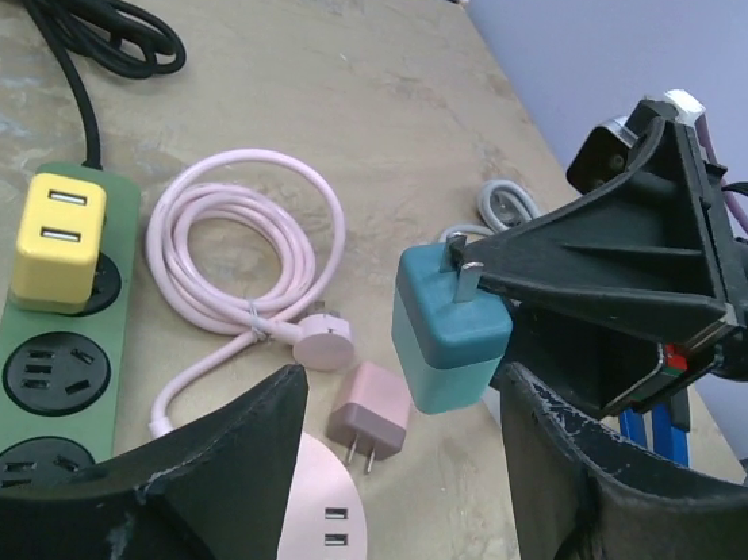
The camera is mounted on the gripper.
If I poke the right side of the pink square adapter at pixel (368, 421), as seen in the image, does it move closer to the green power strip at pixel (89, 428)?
yes
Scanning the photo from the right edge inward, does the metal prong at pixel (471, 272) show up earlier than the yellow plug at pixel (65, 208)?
yes
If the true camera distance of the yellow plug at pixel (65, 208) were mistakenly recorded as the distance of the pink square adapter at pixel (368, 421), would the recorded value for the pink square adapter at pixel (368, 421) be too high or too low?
too low
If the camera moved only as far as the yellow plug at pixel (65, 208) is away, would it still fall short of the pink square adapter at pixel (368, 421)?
yes
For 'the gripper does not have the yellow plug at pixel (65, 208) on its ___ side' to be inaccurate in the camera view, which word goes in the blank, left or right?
left
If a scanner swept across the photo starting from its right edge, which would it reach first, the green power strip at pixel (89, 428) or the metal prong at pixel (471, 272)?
the metal prong
